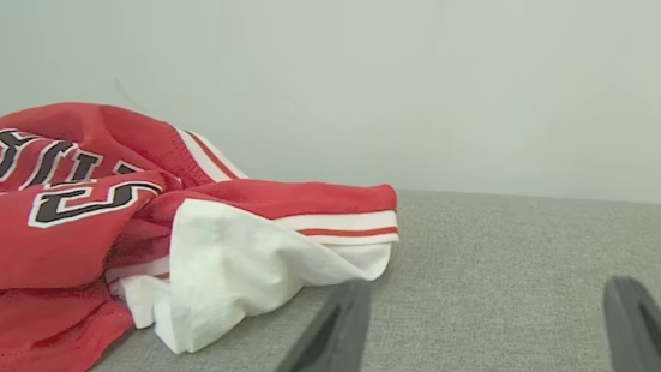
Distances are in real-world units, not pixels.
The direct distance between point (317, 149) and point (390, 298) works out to 36.8cm.
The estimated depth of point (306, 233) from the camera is 30.6cm.
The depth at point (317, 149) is 67.2cm.
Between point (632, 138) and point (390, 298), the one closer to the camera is point (390, 298).
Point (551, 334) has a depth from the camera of 27.6cm.
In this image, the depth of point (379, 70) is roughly 62.7cm.
